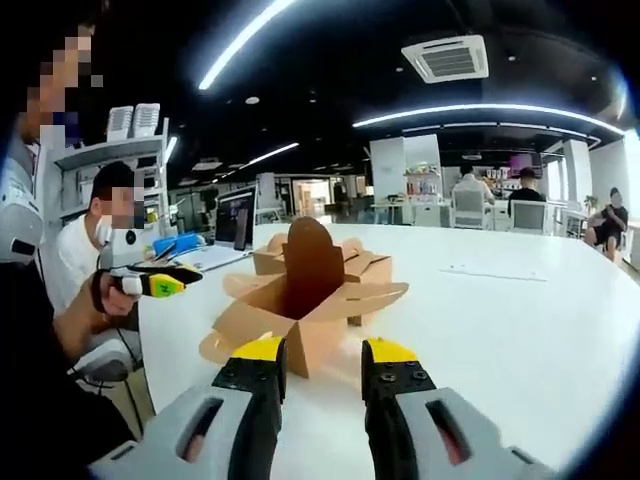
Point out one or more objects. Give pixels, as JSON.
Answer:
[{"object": "smooth white table", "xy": [520, 330]}]

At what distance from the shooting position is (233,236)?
81.5cm

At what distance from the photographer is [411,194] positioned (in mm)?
3609

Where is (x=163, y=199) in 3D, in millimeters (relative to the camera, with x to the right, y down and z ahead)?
(-1557, -406, 1587)

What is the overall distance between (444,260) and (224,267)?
667 millimetres

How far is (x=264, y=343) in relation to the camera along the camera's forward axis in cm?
9.6

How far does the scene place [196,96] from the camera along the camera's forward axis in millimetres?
2097

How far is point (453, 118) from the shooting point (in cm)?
325.3

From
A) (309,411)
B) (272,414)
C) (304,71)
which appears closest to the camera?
(272,414)

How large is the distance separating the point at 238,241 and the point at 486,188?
2711mm

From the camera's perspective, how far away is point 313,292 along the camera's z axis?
0.278 meters

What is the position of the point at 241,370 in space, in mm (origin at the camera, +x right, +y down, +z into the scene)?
(-33, 52, 68)

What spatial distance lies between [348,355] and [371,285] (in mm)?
96

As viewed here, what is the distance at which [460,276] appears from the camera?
0.398 m

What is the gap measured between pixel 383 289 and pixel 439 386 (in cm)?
12.7

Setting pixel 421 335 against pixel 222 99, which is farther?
pixel 222 99

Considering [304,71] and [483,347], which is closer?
[483,347]

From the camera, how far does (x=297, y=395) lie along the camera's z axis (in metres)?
0.174
